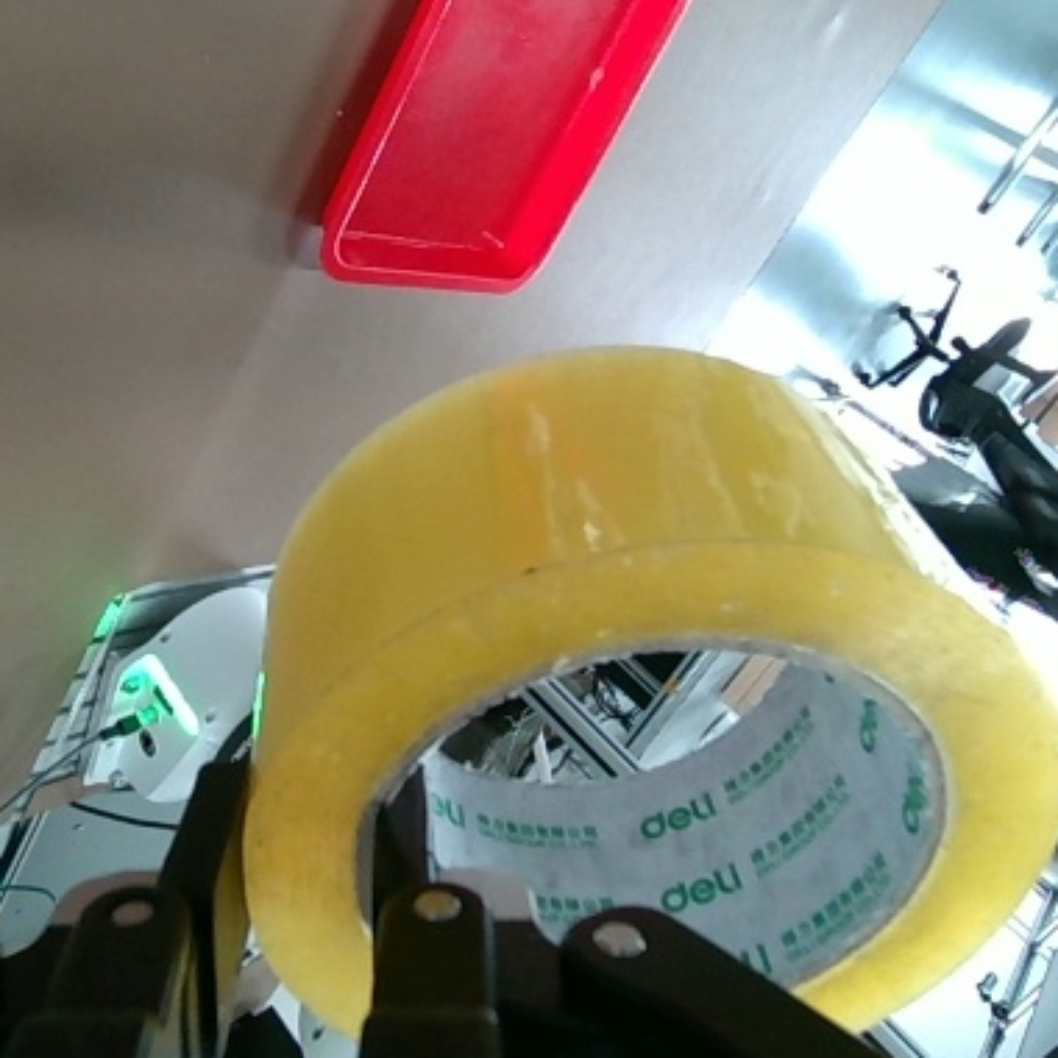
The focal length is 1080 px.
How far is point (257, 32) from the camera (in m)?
0.608
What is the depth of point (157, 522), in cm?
82.6
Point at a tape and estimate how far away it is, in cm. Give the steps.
Pixel: (561, 513)
Opposite edges: (264, 690), (1041, 686)
Apparent span = sqrt((1041 - 264)^2 + (690 - 686)^2) = 777 px
Actual span ≈ 9.6 cm
Depth = focal length * actual span / apparent span = 1080 * 9.6 / 777 = 13.3 cm
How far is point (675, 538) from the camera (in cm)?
11.6
